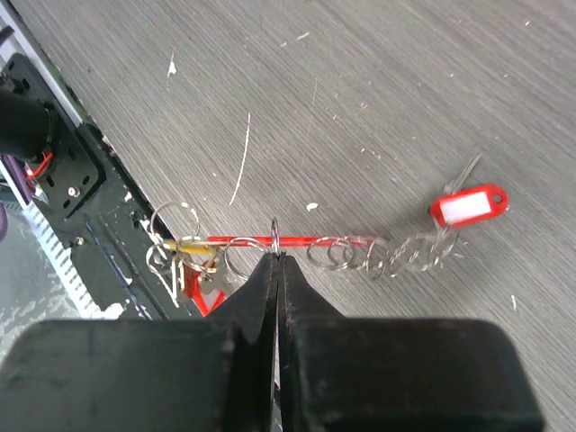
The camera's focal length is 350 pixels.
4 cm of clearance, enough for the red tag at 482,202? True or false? true
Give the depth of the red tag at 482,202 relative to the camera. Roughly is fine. roughly 23 cm
